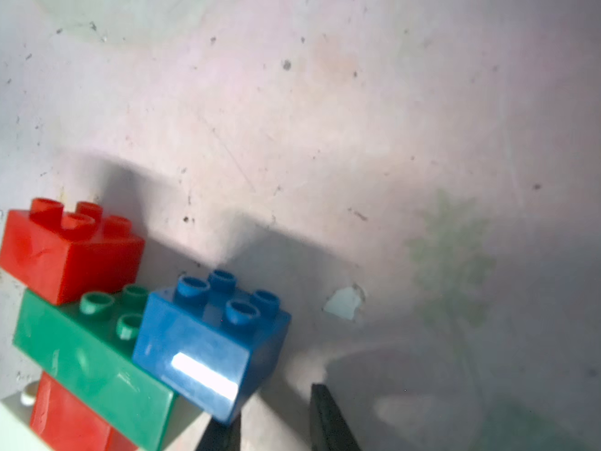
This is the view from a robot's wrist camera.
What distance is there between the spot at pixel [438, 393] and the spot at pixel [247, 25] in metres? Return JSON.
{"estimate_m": 0.13}

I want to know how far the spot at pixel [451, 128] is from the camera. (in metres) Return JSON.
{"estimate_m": 0.09}

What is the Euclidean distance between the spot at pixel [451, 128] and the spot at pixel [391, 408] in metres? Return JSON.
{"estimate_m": 0.08}

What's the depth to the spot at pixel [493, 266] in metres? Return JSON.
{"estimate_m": 0.09}

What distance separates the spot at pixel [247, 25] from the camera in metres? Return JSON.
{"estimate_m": 0.11}

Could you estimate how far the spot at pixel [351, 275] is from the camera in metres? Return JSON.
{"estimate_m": 0.10}

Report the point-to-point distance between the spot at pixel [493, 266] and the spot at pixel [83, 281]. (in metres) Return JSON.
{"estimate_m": 0.12}

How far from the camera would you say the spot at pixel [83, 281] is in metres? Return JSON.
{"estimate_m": 0.09}

